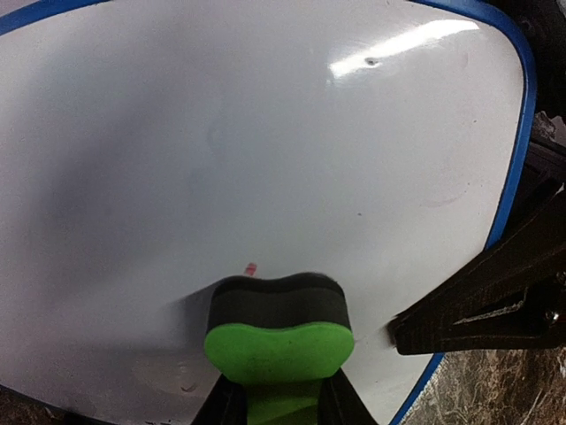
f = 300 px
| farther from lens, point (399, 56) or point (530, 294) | point (530, 294) |
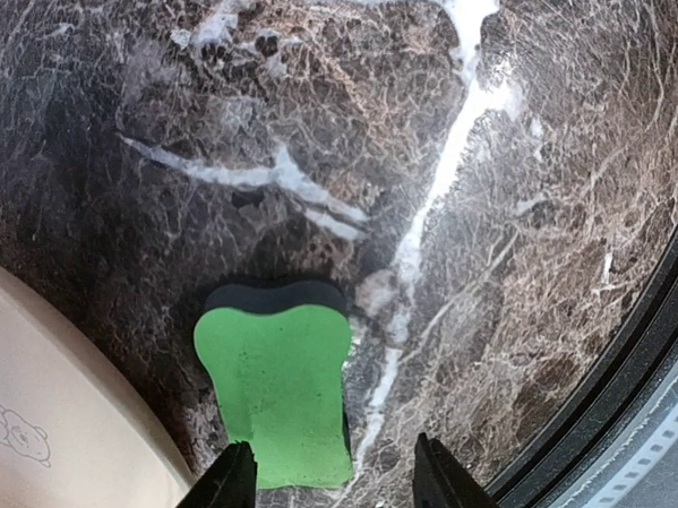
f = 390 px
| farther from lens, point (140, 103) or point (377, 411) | point (377, 411) |
